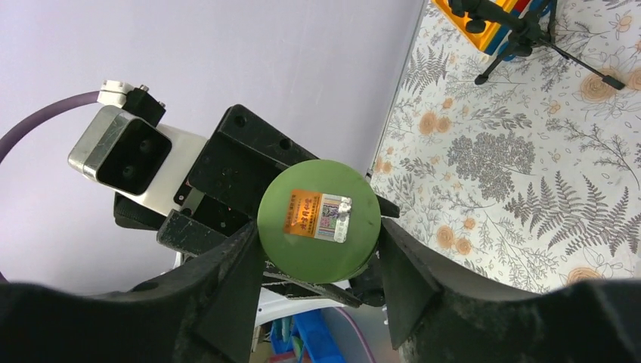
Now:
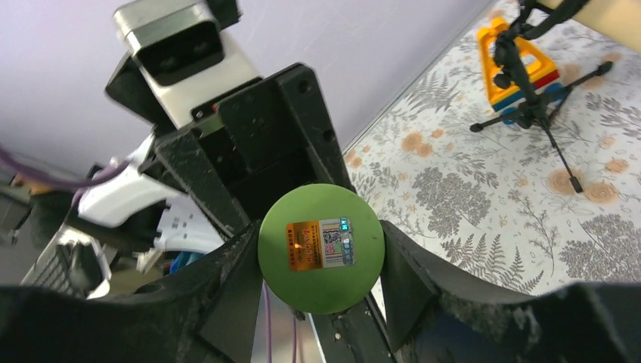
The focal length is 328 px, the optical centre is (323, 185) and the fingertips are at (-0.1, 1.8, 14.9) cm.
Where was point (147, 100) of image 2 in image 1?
[145, 213]
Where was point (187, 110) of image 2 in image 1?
[170, 201]
